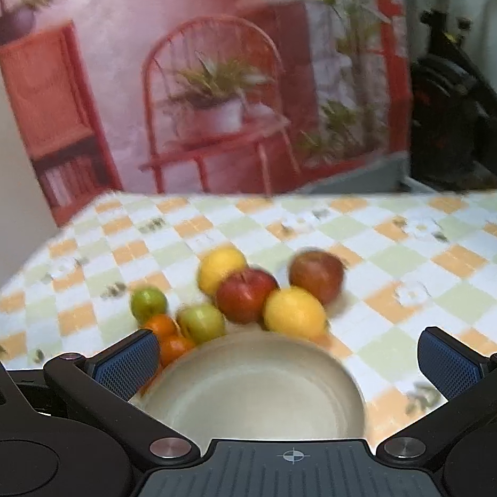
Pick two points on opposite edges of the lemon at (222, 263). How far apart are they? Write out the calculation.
True span ≈ 6.3 cm
Edges: (198, 286), (238, 250)
Apparent span = sqrt((238 - 198)^2 + (286 - 250)^2) = 54 px
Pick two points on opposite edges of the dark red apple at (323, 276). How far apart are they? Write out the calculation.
True span ≈ 5.9 cm
Edges: (294, 258), (342, 288)
Apparent span = sqrt((342 - 294)^2 + (288 - 258)^2) = 57 px
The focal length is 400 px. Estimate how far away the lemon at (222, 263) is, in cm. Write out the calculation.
Depth = focal length * true span / apparent span = 400 * 6.3 / 54 = 46.7 cm
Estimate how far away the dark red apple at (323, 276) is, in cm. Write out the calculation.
Depth = focal length * true span / apparent span = 400 * 5.9 / 57 = 41.4 cm
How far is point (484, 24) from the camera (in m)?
1.265
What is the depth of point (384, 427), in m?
0.299
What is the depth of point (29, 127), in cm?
80.1
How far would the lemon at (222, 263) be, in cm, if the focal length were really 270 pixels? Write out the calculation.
Depth = focal length * true span / apparent span = 270 * 6.3 / 54 = 31.5 cm
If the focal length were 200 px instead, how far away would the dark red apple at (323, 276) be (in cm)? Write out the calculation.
Depth = focal length * true span / apparent span = 200 * 5.9 / 57 = 20.7 cm
